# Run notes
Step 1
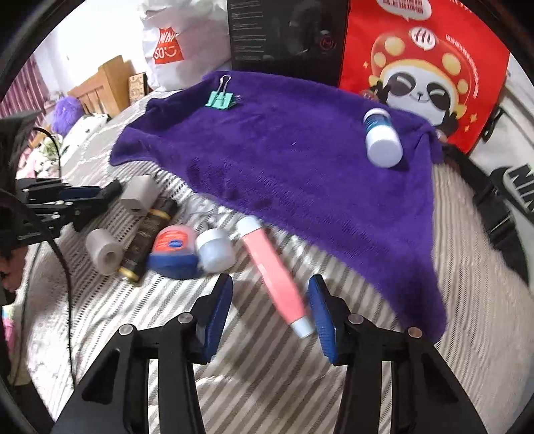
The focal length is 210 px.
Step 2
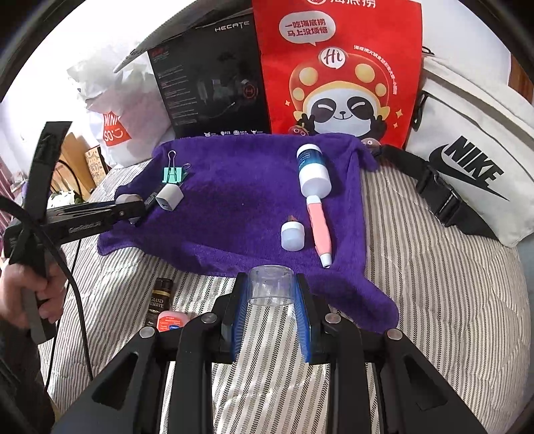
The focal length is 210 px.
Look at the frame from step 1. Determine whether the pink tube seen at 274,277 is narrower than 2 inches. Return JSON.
{"value": true}
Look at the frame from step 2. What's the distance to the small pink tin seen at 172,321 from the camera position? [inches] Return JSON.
{"value_in": 6}
